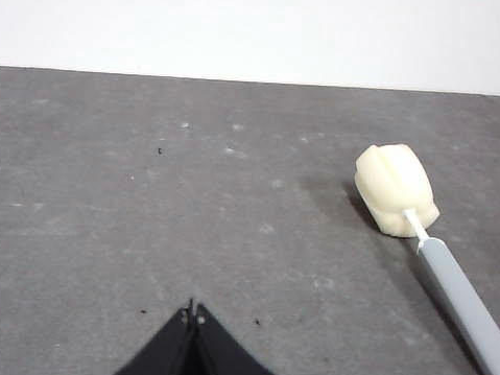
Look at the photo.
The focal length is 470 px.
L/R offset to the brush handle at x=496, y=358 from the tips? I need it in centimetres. right by 16.9 cm
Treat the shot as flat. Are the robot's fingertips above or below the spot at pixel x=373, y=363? above
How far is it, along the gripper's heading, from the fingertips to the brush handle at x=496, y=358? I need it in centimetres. 10.7 cm
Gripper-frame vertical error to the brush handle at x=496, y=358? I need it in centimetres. down by 9.1 cm
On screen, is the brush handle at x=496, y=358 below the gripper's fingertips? yes
